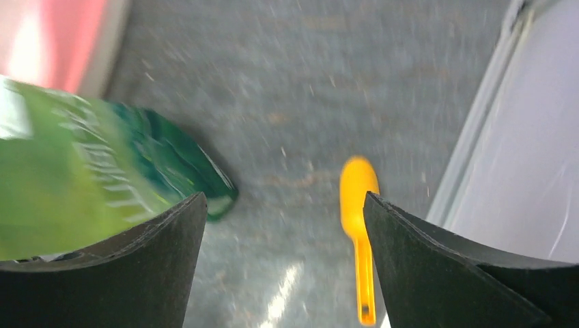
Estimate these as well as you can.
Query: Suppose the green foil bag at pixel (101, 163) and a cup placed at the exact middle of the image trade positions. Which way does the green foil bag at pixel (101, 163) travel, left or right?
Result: right
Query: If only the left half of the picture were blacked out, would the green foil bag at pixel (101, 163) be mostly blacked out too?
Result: yes
